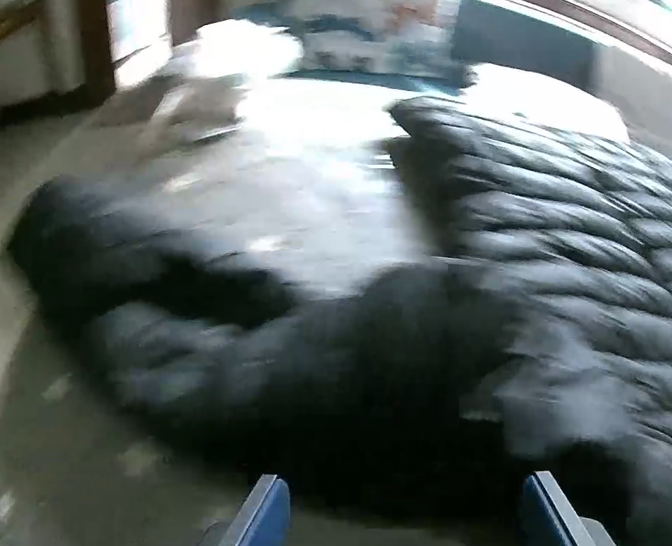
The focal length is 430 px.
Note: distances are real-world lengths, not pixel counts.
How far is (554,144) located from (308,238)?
0.364 metres

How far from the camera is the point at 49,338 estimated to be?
297mm

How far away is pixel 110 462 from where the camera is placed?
0.231 meters

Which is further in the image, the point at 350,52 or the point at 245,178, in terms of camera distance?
the point at 350,52

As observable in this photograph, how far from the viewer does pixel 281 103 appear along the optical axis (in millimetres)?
592

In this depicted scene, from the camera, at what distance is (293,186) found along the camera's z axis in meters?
0.453

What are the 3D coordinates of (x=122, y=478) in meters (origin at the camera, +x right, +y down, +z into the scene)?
(-0.140, 0.119, 0.224)

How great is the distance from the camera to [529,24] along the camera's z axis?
1.420m

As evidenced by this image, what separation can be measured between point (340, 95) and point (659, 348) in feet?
1.776

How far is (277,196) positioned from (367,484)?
0.304 m

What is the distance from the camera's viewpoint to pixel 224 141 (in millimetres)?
516

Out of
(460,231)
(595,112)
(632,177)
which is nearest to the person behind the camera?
(460,231)

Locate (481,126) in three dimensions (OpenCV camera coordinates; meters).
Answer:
(0.164, -0.183, 0.476)

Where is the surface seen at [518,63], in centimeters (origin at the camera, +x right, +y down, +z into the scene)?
(70.6, -92.3, 154.2)

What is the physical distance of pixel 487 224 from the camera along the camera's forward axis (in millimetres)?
349

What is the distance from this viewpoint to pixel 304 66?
161.9 cm

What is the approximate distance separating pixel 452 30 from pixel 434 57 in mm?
139

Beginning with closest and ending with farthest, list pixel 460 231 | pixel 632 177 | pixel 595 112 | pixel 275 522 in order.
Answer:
pixel 275 522, pixel 460 231, pixel 632 177, pixel 595 112

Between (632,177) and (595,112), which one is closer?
(632,177)

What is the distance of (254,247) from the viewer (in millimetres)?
389

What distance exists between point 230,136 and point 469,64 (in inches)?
56.73

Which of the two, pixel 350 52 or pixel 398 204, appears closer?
pixel 398 204

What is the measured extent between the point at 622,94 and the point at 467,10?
0.770 meters
